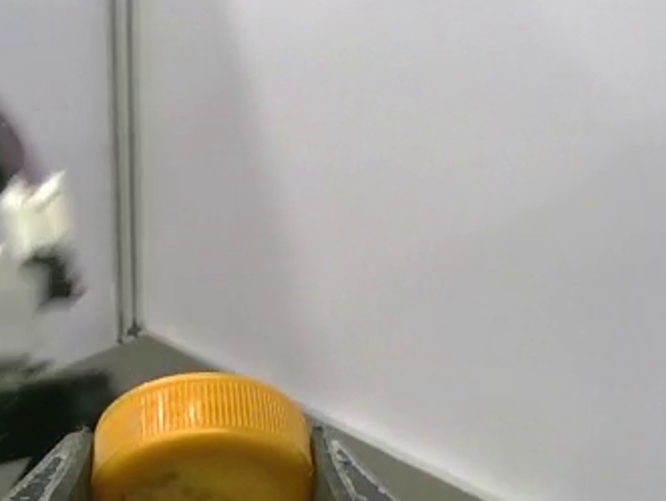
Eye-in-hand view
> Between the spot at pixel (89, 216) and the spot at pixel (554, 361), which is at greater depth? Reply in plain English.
The spot at pixel (89, 216), by depth.
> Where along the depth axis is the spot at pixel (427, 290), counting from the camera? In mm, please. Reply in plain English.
The camera is 863 mm from the spot at pixel (427, 290).
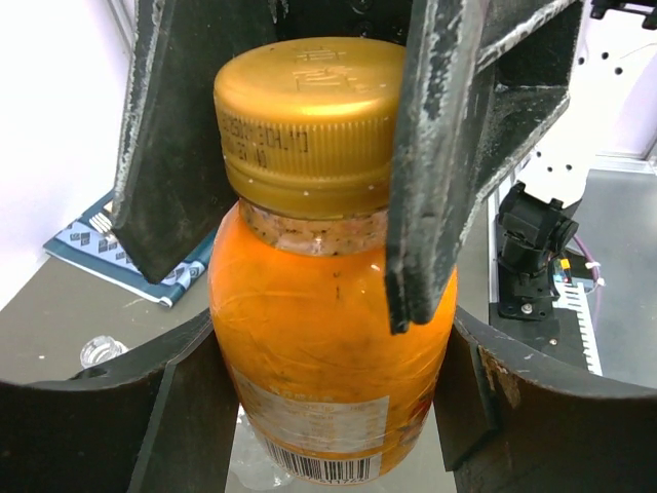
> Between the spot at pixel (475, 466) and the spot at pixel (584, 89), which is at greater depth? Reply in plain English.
The spot at pixel (584, 89), by depth.
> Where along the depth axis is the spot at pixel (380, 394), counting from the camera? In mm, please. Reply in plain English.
The camera is 89 mm from the spot at pixel (380, 394).
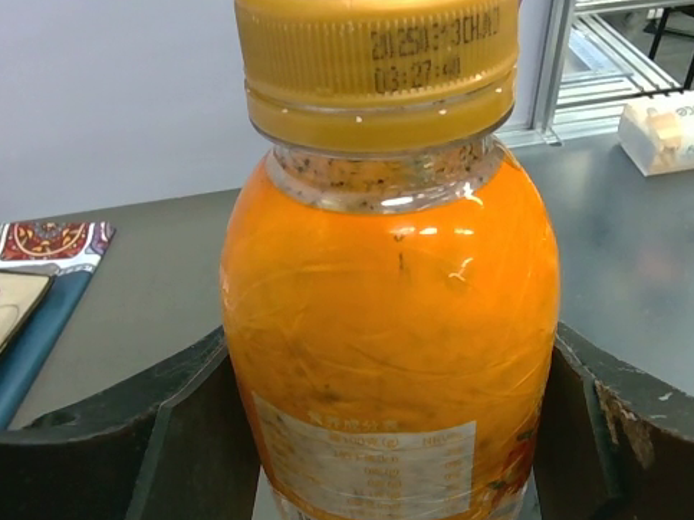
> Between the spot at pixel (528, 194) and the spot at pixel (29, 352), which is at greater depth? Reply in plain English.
The spot at pixel (29, 352), by depth.
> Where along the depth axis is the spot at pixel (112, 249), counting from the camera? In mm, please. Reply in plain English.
The camera is 759 mm from the spot at pixel (112, 249).
